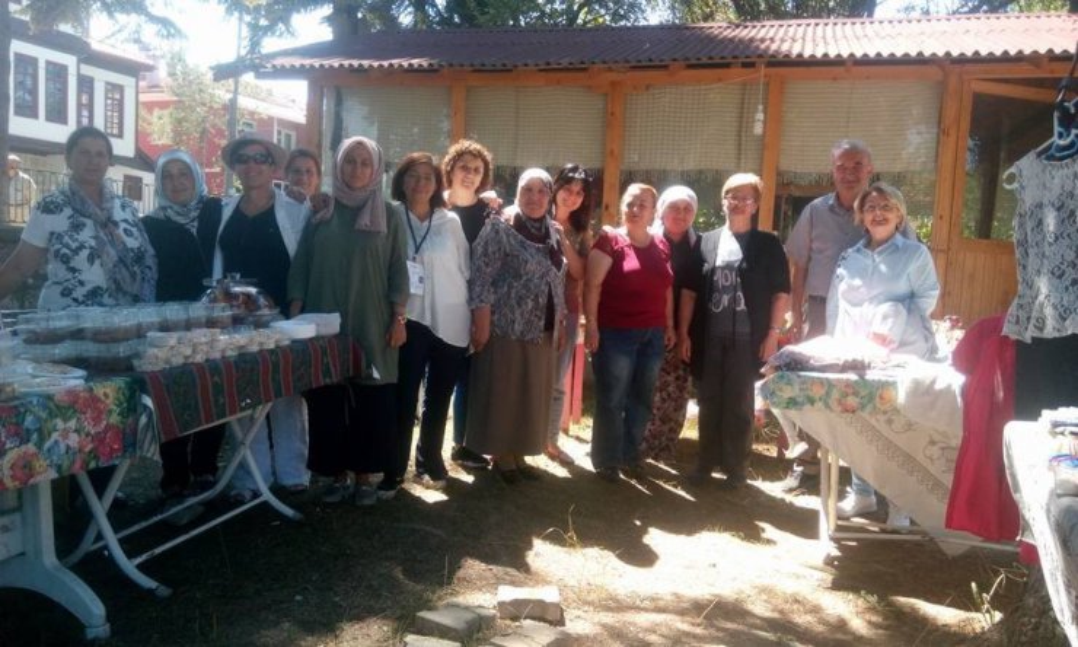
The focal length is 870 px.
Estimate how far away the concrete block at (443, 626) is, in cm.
292.4
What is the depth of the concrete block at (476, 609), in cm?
302.7
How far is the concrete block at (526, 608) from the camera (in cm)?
309.6
